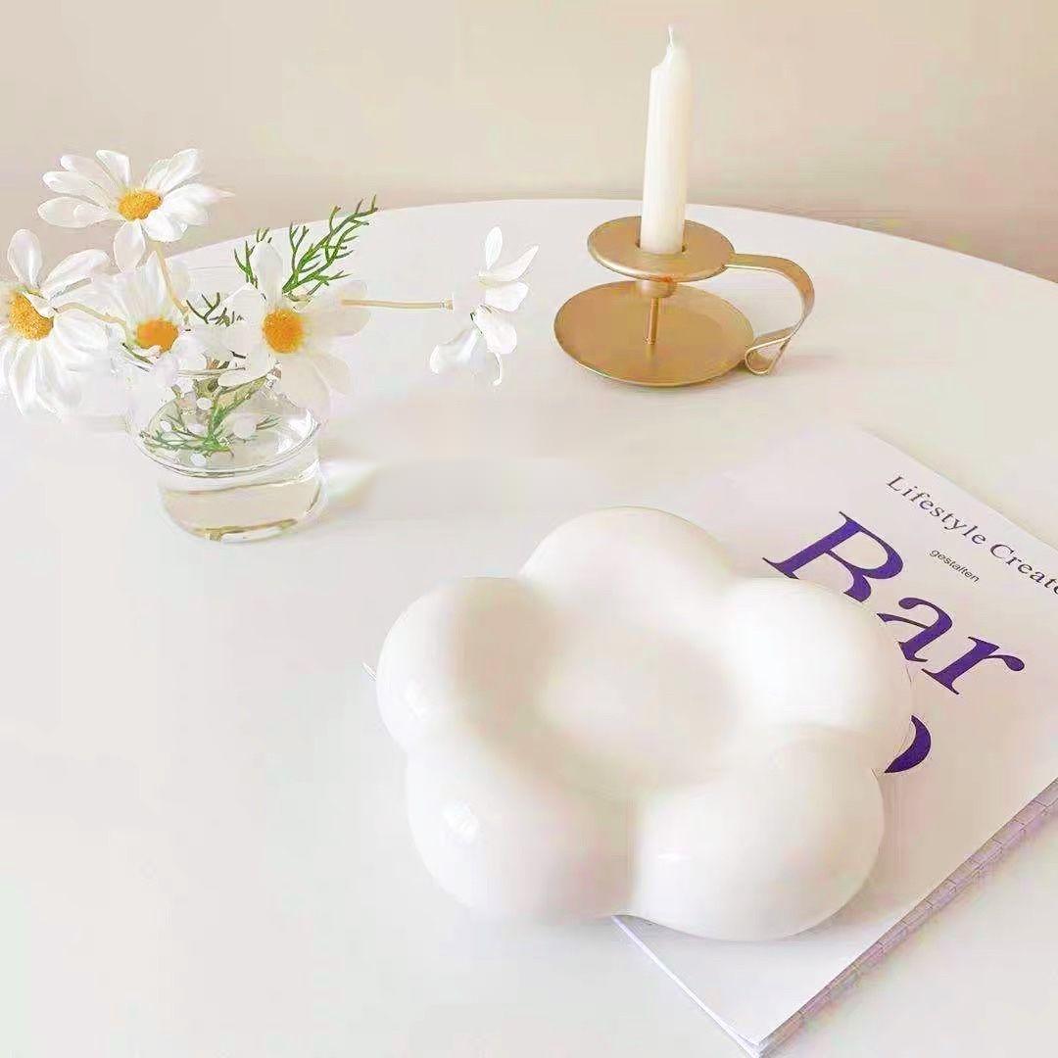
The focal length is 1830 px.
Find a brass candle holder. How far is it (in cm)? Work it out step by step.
Position in the image: (671, 310)
Edges: (558, 312), (810, 310)
Span in pixels = √((810 − 558)² + (312 − 310)²) = 252 px
True span ≈ 12.5 cm
Depth = focal length × true span / span in pixels = 1830 × 12.5 / 252 = 90.8 cm
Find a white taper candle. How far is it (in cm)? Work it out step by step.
Position in the image: (666, 151)
Edges: (660, 253), (671, 26)
Span in pixels = √((671 − 660)² + (253 − 26)²) = 227 px
True span ≈ 10.7 cm
Depth = focal length × true span / span in pixels = 1830 × 10.7 / 227 = 86.3 cm
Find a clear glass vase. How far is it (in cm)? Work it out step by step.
Position in the image: (224, 451)
Edges: (119, 368), (313, 516)
Span in pixels = √((313 − 119)² + (516 − 368)²) = 244 px
True span ≈ 10.4 cm
Depth = focal length × true span / span in pixels = 1830 × 10.4 / 244 = 78.0 cm
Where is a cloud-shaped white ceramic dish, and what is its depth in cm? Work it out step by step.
Position in the image: (645, 732)
Edges: (382, 698), (886, 766)
Span in pixels = √((886 − 382)² + (766 − 698)²) = 509 px
True span ≈ 18.3 cm
Depth = focal length × true span / span in pixels = 1830 × 18.3 / 509 = 65.8 cm
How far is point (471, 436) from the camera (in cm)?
86.1
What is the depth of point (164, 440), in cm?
76.4
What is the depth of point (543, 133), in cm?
114.7
